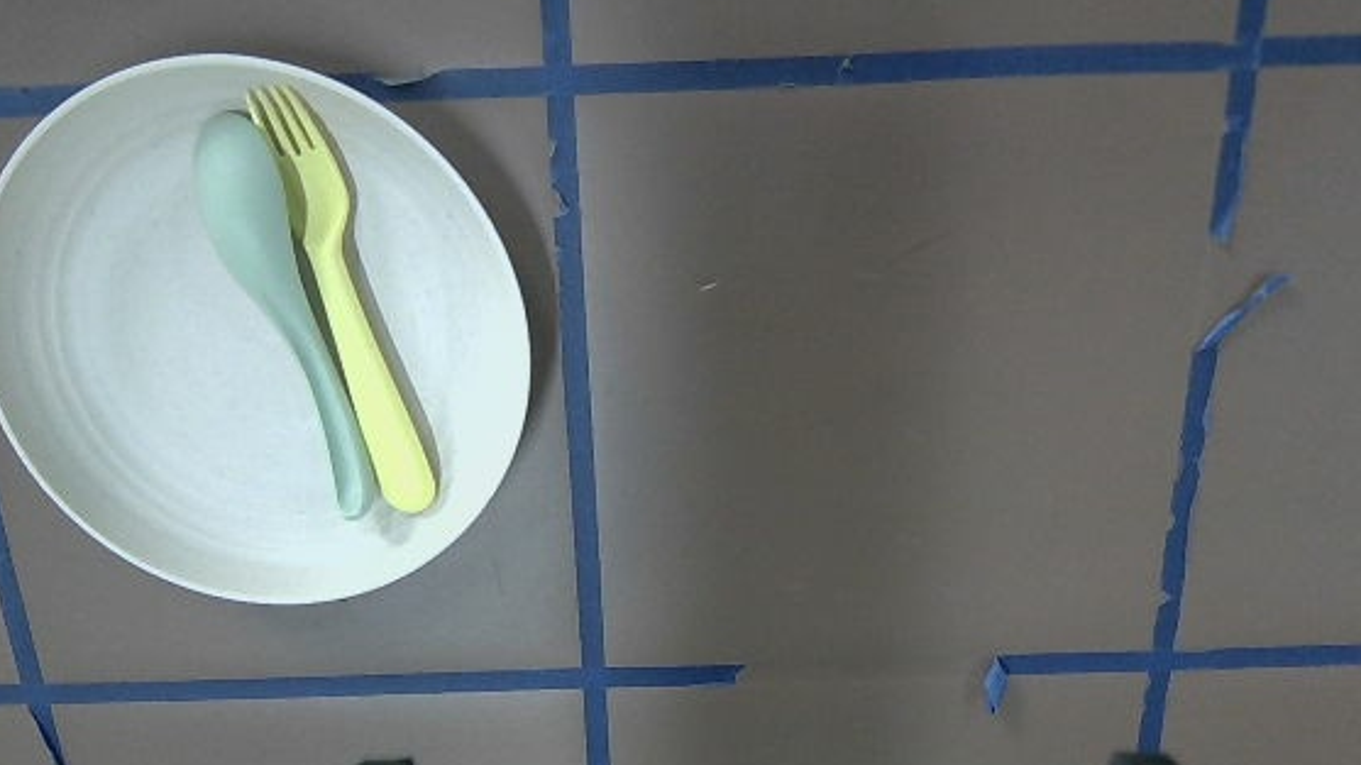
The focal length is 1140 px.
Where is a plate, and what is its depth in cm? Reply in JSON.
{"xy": [150, 397], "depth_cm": 44.1}
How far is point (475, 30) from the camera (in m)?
0.40
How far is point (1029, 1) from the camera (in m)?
0.39
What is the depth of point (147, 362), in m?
0.44
